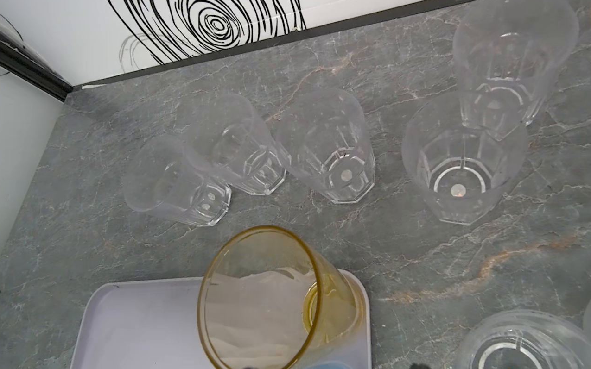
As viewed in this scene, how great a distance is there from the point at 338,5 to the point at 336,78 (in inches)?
4.82

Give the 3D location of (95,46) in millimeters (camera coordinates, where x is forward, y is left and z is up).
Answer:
(651, 369, 240)

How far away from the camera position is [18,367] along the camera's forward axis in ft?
1.553

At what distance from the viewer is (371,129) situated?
0.356 metres

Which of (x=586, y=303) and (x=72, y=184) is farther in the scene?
(x=72, y=184)

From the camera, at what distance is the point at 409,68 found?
1.187 feet

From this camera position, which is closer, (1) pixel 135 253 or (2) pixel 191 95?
(1) pixel 135 253

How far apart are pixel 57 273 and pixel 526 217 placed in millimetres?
627

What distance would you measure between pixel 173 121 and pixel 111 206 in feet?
0.505

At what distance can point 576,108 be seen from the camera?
0.862 feet

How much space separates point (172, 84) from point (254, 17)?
17.3cm

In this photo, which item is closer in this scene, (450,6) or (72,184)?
(450,6)

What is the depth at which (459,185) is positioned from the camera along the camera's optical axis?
11.11 inches

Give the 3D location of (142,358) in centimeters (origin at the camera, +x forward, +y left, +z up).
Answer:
(38.0, 17.7, -19.3)

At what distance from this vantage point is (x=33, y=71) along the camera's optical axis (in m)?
0.711

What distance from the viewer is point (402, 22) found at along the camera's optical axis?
390 millimetres

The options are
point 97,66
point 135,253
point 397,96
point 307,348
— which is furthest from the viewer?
point 97,66

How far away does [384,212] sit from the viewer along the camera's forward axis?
1.023 feet

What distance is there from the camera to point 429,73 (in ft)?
1.138

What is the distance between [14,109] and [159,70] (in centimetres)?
31.1

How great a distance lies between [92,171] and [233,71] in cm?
29.2

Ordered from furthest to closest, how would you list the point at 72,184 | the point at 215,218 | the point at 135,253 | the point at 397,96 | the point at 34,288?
the point at 72,184 > the point at 34,288 > the point at 135,253 > the point at 215,218 > the point at 397,96

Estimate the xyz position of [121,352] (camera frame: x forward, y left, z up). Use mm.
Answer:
(396, 207, -192)
